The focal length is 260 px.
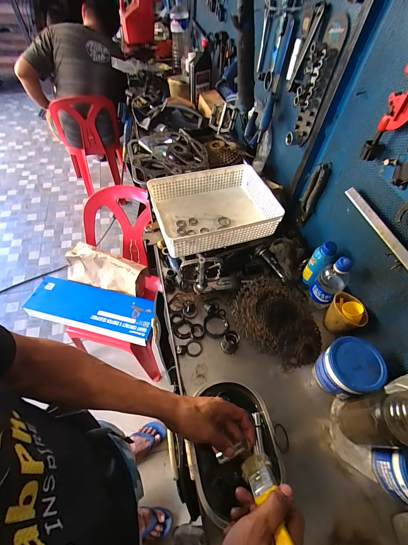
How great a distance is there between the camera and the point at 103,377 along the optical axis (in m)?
0.394

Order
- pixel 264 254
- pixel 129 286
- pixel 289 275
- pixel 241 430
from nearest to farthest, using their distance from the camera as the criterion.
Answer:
pixel 241 430 → pixel 289 275 → pixel 264 254 → pixel 129 286

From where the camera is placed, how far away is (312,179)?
654 millimetres

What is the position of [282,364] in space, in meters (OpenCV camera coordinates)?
(0.175, 0.204, 0.574)

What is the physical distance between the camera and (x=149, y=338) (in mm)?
1046

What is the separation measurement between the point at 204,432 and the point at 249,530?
121 mm

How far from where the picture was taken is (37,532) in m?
0.220

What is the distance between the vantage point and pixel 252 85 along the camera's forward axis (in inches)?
21.98

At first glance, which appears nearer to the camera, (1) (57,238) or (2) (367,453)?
(2) (367,453)

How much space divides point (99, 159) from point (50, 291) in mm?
1715

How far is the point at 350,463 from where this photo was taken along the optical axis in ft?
1.554

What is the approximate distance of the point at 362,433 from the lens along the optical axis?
45.0cm

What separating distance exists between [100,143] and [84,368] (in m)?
1.874

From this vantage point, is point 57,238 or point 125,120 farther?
point 57,238

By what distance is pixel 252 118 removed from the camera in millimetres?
826

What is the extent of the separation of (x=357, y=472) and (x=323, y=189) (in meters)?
0.591

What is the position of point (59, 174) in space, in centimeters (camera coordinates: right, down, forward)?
(-126.3, -85.0, 225.4)

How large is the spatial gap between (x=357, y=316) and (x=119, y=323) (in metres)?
0.795

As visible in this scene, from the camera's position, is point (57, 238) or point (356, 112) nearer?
point (356, 112)

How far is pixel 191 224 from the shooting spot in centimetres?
75.4

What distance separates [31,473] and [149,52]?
2202mm

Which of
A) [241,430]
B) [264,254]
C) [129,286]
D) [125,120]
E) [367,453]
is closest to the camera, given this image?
[241,430]

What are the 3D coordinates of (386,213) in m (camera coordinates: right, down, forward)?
(0.333, -0.108, 0.473)
